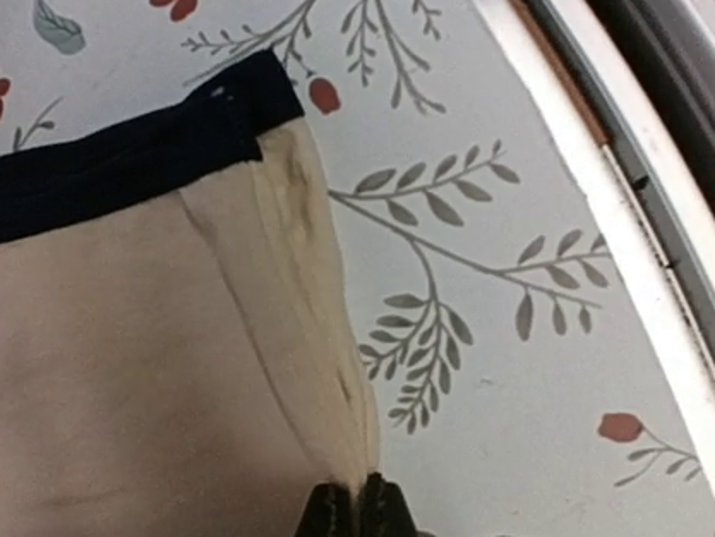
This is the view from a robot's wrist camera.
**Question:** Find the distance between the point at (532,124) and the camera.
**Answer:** ~0.109 m

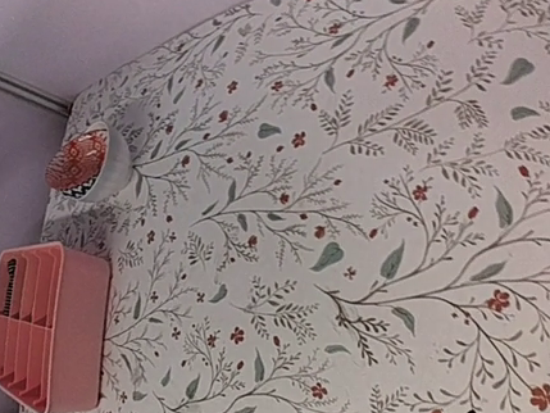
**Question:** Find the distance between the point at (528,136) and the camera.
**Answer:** ~0.290 m

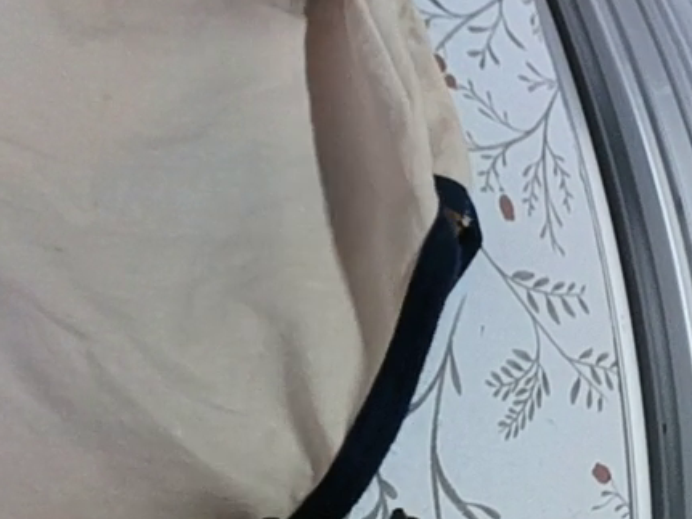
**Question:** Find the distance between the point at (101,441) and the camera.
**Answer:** ~0.093 m

